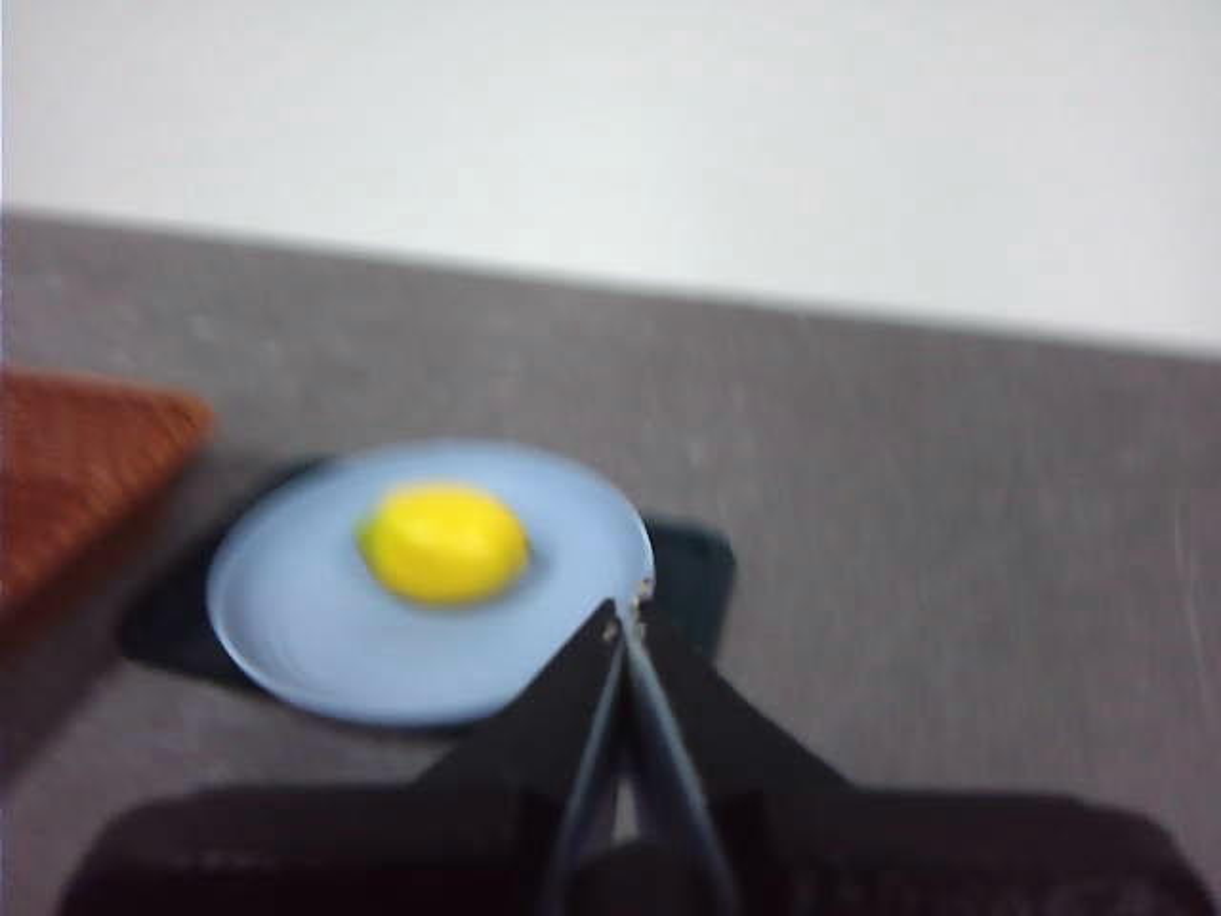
Q1. To photograph it on a seamless paper sweep, which of the plate near <332, 644> or the lemon near <439, 542> would need the longer sheet?
A1. The plate.

Q2. Where would you grab the plate near <332, 644>, its right or left side, to pull it out toward the nearest side edge of the image?
A2. Left.

Q3. Comparing the lemon near <439, 542> with the plate near <332, 644>, is it an error to call the lemon near <439, 542> the larger one?
A3. Yes.

